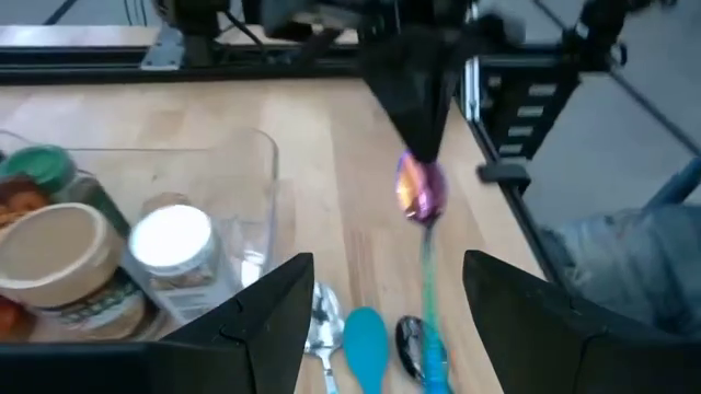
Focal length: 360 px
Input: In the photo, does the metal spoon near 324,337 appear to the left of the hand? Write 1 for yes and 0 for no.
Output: 1
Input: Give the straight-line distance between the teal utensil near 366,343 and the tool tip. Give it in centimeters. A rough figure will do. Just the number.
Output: 19
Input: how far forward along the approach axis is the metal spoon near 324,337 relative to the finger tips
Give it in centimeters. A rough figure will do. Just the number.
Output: 13
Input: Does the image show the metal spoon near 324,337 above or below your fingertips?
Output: below
